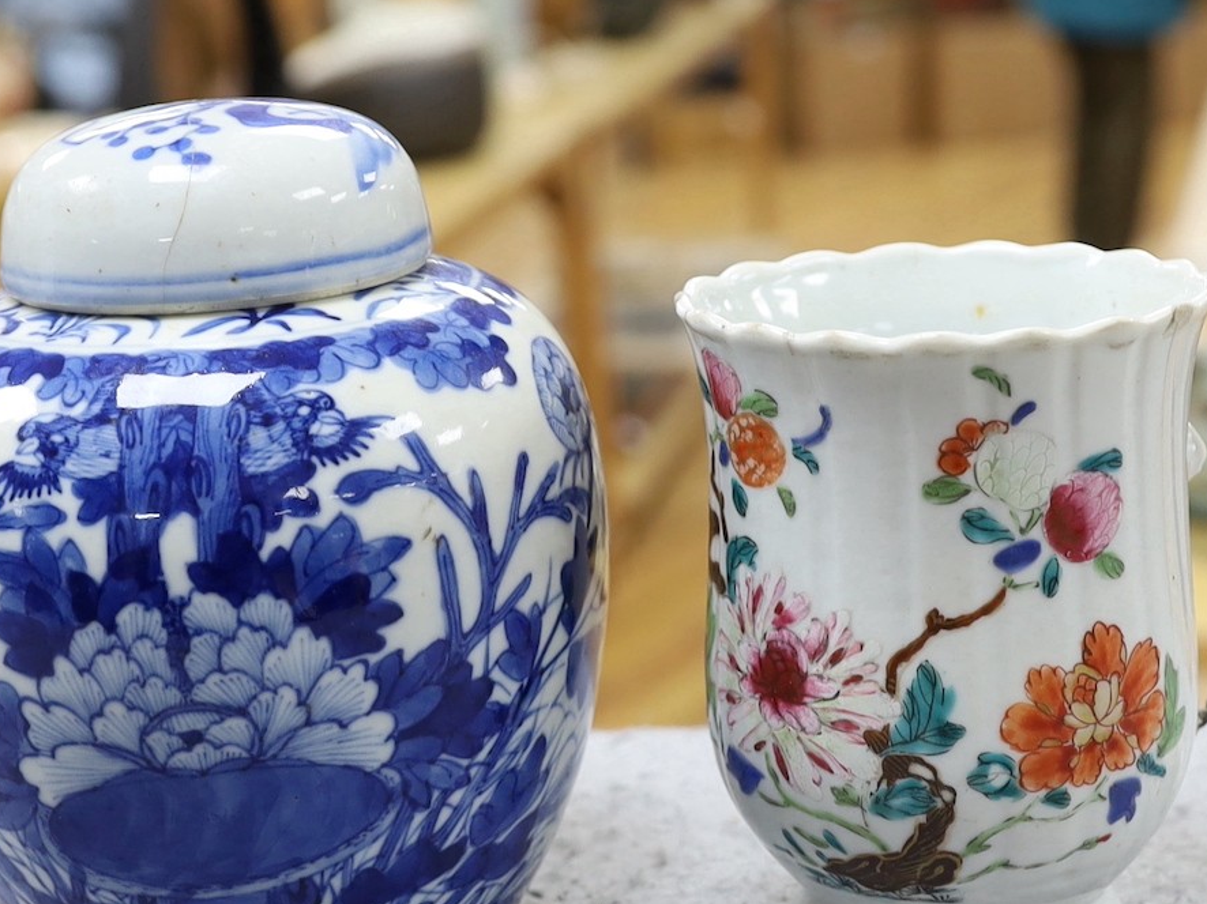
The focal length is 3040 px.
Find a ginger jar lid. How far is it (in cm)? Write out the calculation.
Location: (213, 211)
Edge pixels: (2, 229), (420, 192)
Apparent size = √((420 - 2)² + (229 - 192)²) = 420 px
Physical size ≈ 8.1 cm
Distance = focal length × physical size / apparent size = 3040 × 8.1 / 420 = 58.6 cm
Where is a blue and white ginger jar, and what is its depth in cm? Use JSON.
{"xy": [237, 572], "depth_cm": 56.6}
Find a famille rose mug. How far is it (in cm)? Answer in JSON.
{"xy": [950, 590], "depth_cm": 58.4}
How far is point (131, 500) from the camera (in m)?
0.565
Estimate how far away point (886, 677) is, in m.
0.589
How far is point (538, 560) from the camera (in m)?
0.598
